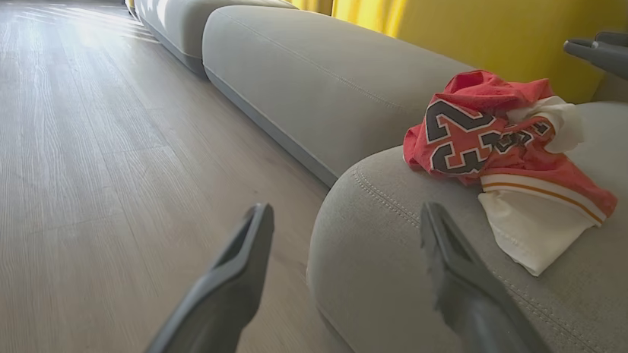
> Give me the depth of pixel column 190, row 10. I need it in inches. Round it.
65 in
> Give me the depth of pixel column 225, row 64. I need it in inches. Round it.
56 in
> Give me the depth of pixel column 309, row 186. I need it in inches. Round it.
43 in
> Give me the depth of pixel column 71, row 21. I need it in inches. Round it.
100 in
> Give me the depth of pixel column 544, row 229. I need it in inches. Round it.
14 in
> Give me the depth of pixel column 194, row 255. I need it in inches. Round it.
32 in
